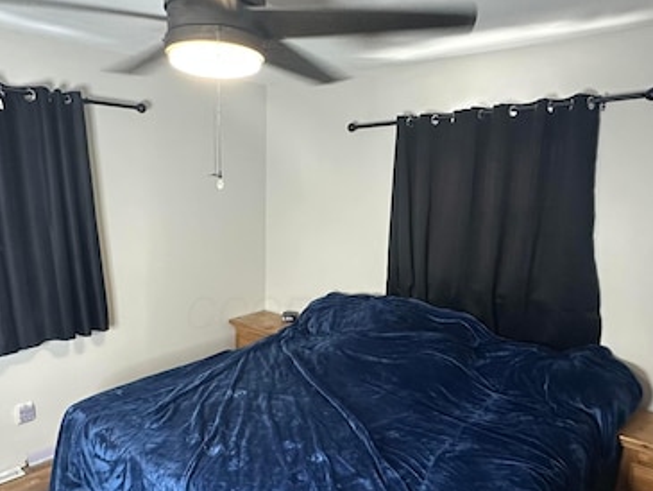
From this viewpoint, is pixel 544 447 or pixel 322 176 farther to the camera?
pixel 322 176

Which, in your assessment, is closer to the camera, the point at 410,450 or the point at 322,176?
the point at 410,450

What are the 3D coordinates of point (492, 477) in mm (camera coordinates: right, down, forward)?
(555, 779, 1660)

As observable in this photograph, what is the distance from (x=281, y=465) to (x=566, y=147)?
6.48 ft

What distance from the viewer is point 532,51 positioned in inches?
107

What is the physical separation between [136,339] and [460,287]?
78.6 inches

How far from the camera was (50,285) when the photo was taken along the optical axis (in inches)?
103

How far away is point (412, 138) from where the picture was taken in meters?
3.07

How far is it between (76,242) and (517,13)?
2.31 metres

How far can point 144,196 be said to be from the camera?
3098 millimetres

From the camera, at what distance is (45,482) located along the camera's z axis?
99.0 inches

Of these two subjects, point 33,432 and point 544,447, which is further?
point 33,432

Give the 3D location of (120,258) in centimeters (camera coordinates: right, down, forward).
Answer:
(-123, 9, 302)

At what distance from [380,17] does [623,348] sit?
191 centimetres

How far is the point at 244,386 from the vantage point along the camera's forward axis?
90.7 inches

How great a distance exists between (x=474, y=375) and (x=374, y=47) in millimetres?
1646

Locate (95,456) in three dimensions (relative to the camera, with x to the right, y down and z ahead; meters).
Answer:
(-0.93, 0.85, 1.93)

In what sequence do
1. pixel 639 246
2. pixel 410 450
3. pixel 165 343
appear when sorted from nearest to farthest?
pixel 410 450 → pixel 639 246 → pixel 165 343

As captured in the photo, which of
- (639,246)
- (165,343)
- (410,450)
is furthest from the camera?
(165,343)

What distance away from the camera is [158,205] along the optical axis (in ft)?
10.4

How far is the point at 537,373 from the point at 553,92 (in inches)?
53.5

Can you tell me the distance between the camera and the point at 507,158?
2745 mm

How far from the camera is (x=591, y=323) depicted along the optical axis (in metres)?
2.56
